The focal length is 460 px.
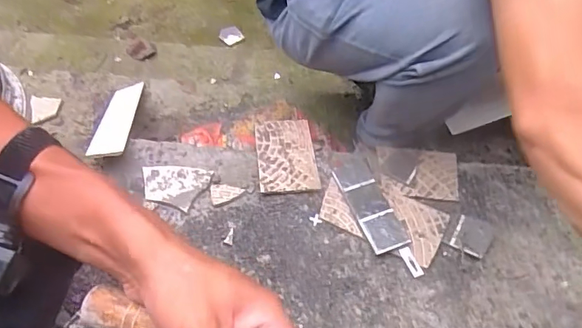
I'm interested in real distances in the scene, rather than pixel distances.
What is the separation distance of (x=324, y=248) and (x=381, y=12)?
342 millimetres

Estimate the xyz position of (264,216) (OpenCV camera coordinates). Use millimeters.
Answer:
(-42, 81, 714)

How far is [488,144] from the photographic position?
102.4cm

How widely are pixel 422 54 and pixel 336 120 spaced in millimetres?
446

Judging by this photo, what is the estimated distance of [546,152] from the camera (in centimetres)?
37.1

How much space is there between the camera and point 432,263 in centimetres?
66.6

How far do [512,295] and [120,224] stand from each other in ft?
1.870

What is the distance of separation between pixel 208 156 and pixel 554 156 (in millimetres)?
549

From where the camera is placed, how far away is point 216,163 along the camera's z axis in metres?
0.783

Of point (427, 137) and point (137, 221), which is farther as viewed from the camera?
point (427, 137)

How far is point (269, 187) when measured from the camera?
736mm

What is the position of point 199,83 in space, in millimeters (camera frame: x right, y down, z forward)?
(-226, -197, 1124)

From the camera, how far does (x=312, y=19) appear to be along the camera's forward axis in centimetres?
69.2

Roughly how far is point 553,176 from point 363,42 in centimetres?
35.3

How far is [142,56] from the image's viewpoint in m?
1.369

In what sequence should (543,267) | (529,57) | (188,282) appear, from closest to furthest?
(188,282), (529,57), (543,267)

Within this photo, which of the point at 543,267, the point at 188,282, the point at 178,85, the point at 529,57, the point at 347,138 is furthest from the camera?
the point at 178,85

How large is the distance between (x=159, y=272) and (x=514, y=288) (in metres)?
0.555

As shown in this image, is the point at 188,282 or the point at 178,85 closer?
the point at 188,282

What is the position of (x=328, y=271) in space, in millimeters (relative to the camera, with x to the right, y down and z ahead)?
(53, 153, 658)

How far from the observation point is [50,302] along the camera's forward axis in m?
0.369

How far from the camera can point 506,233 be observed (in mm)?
702

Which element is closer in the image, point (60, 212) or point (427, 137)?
point (60, 212)
